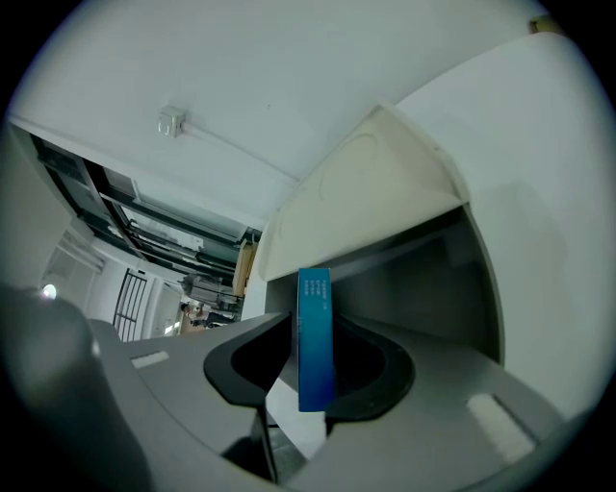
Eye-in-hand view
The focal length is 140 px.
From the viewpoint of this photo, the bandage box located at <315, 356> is 3.2 in away.
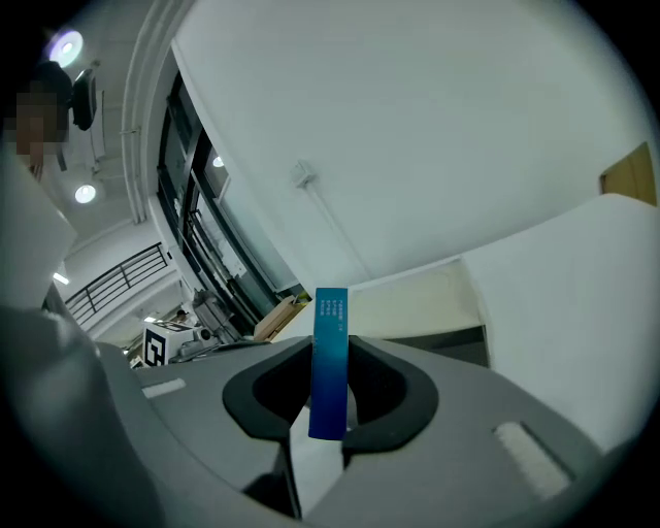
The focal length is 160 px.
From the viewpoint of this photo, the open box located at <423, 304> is 8.1 in away.
